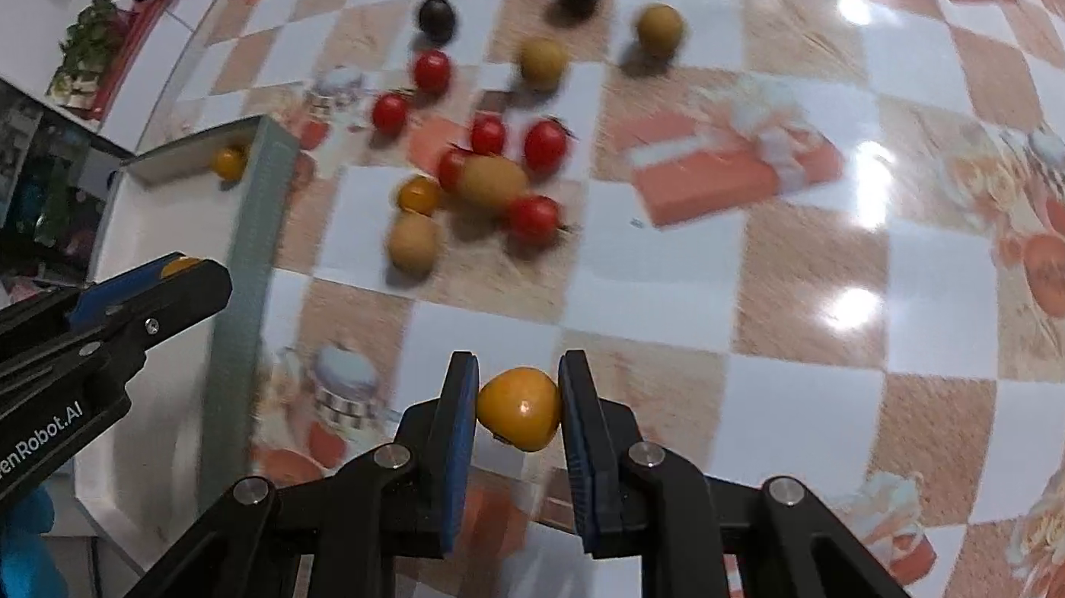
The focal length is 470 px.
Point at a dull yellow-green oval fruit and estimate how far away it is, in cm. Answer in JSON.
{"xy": [414, 240], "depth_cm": 19.2}
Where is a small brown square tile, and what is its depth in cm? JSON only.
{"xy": [799, 253], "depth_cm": 16.0}
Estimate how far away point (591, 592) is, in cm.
14.6
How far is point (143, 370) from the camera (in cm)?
25.0
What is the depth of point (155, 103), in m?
1.364
